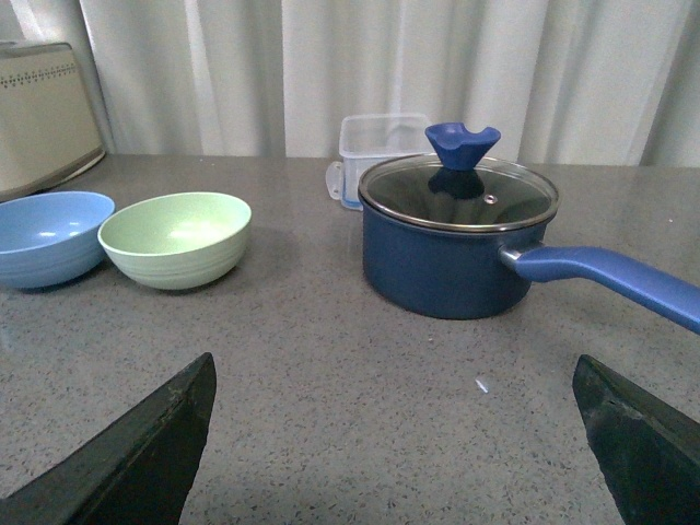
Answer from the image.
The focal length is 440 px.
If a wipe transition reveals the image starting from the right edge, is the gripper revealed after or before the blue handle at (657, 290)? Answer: After.
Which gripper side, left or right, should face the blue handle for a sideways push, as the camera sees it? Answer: Right.
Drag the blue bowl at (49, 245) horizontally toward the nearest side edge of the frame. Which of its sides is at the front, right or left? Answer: Left.
